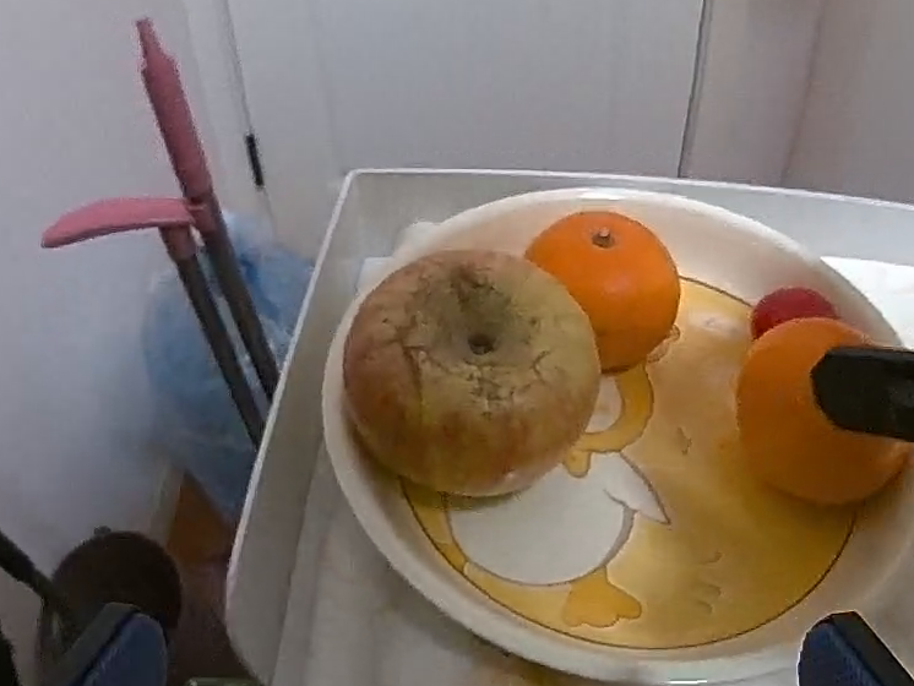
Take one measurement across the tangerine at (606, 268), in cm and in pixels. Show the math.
Physical size ≈ 5.4 cm
Endpoints: (569, 213), (658, 345)
Size in the image = √((658 - 569)² + (345 - 213)²) = 159 px
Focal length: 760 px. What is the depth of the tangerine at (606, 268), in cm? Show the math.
Distance from the camera = focal length · physical size / size in the image = 760 · 5.4 / 159 = 25.8 cm
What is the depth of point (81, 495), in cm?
82.1
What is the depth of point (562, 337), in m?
0.204
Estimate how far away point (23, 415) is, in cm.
69.9
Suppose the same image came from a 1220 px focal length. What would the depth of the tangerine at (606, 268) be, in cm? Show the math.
Distance from the camera = focal length · physical size / size in the image = 1220 · 5.4 / 159 = 41.4 cm
